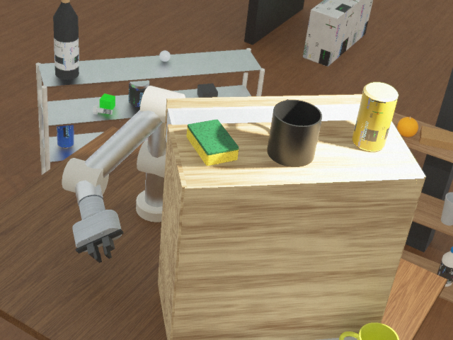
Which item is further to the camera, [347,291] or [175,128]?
[347,291]

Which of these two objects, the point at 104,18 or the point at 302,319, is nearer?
the point at 302,319

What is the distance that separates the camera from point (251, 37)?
478.7cm

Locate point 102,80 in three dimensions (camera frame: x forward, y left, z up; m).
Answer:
(3.021, 0.463, 0.333)

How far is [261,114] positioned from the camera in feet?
5.687

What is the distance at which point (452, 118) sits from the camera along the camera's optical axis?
3089mm

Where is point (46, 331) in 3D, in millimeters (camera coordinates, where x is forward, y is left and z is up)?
(1711, 380, -340)

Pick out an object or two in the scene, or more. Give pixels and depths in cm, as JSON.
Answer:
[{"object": "mug", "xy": [293, 138], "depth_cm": 147.9}, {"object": "can", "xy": [374, 116], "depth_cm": 153.1}]

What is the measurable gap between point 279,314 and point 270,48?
3278 millimetres

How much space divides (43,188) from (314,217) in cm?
84.0

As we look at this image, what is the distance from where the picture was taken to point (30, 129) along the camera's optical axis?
391.0 cm

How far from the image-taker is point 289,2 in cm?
502.6

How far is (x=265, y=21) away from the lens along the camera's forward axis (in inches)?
190.35

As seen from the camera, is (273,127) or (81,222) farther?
(81,222)

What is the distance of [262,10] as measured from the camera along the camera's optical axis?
472.9 centimetres

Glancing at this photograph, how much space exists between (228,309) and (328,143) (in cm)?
39.3

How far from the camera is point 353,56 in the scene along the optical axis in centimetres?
482.2

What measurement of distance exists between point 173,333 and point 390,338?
45.8 cm
